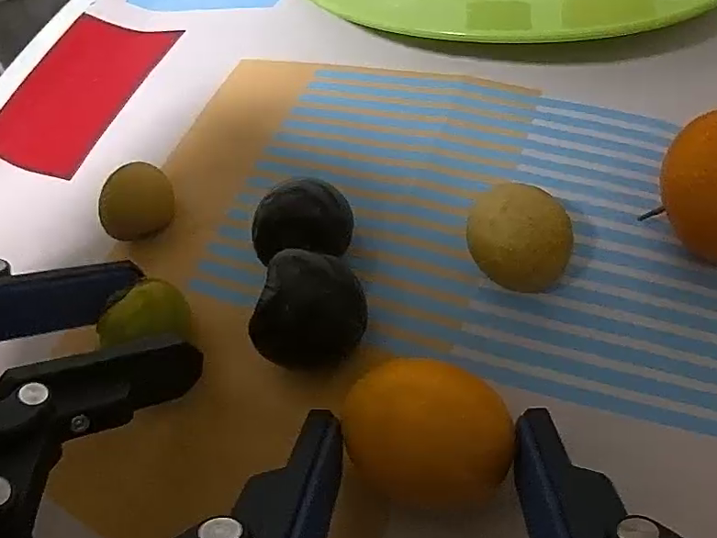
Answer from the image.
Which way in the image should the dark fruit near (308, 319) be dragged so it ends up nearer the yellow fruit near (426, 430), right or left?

right

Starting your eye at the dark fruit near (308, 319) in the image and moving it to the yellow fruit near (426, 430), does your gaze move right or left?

right

